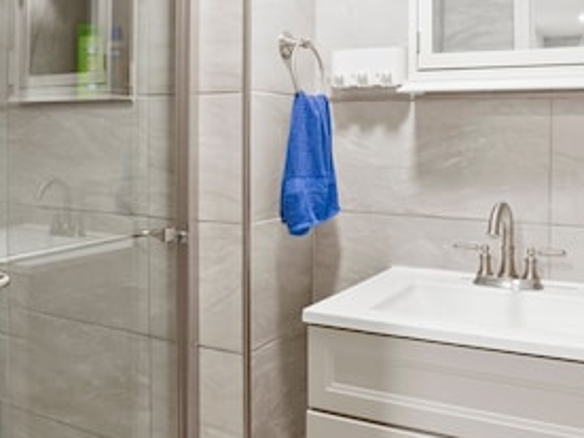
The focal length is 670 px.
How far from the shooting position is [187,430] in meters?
1.72

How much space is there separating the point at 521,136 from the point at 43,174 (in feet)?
3.71

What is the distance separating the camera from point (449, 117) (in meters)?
1.75

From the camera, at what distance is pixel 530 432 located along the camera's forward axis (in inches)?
51.8

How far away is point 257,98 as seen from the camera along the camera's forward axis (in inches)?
63.8

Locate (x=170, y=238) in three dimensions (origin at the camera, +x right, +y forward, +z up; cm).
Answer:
(-30, 164, -4)

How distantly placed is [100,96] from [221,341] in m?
0.67

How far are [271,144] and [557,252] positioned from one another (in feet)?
2.48

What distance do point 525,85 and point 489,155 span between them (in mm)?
228

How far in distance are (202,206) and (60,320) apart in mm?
441

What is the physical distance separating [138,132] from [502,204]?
2.96 feet

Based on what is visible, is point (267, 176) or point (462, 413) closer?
point (462, 413)

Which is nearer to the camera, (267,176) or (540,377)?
(540,377)

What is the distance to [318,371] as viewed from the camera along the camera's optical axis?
1.52 metres

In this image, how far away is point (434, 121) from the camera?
69.8 inches

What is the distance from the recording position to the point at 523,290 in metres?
1.65

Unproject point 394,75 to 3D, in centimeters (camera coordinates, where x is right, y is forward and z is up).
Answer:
(27, 176, 39)

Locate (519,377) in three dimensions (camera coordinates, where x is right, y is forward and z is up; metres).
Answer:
(0.43, 1.32, -0.29)

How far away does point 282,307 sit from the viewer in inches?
72.0

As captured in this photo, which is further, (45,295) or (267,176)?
(267,176)

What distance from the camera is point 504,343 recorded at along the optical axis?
1.31m
